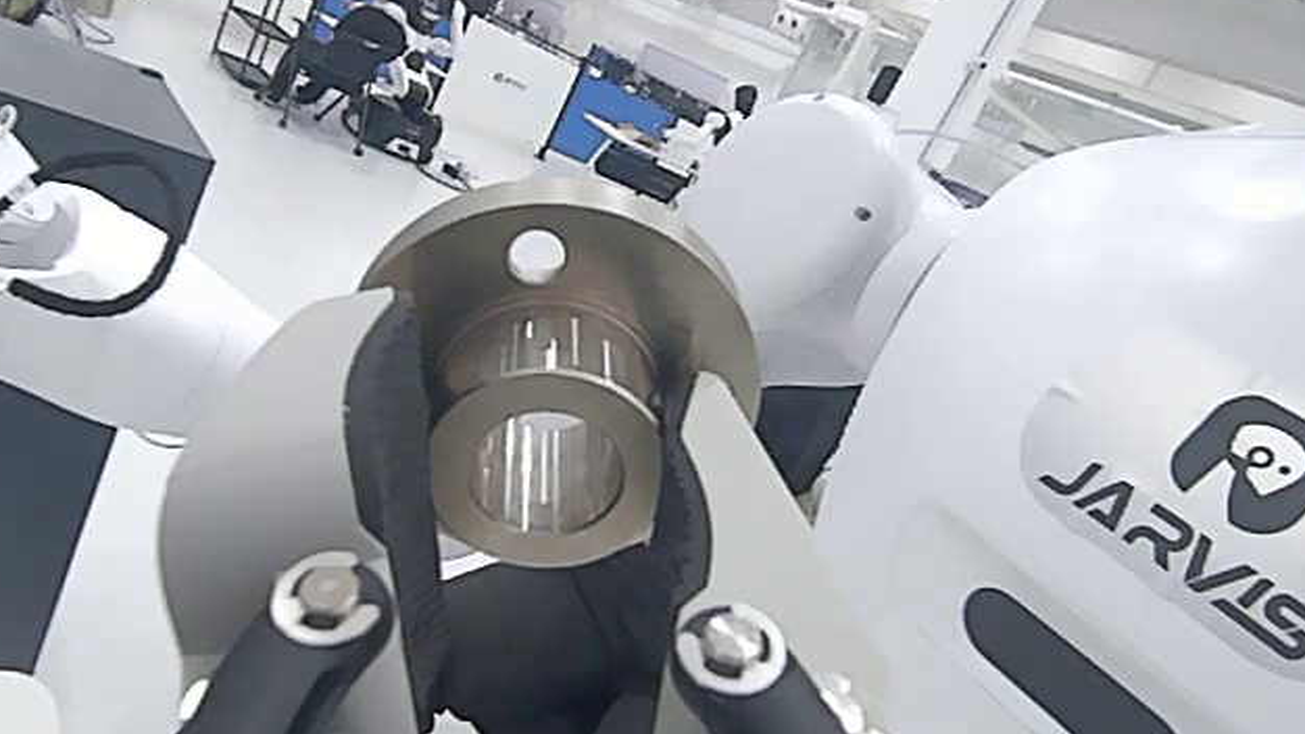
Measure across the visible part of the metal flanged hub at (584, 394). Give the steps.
True size ≈ 5.1 cm
Edges: (519, 183), (631, 544)
Size in pixels = sqrt((631 - 519)^2 + (544 - 183)^2) = 378 px
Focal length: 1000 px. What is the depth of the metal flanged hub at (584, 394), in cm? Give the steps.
Distance from the camera = focal length * true size / size in pixels = 1000 * 5.1 / 378 = 13.5 cm
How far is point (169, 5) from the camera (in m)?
5.355
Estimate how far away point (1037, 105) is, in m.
5.681
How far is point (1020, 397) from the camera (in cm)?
28.9
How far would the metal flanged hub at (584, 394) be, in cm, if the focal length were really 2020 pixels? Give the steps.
Distance from the camera = focal length * true size / size in pixels = 2020 * 5.1 / 378 = 27.3 cm
